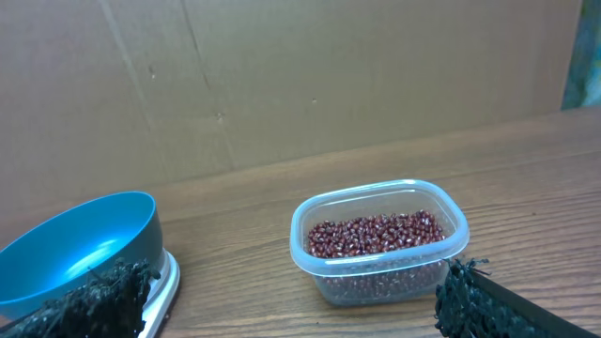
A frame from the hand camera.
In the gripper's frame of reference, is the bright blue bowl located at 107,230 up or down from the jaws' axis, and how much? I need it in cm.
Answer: 16.6 down
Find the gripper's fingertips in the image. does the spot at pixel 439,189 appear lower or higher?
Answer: higher
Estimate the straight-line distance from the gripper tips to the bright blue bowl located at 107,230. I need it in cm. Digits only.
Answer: 39.0
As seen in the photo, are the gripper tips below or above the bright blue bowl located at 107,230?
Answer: below
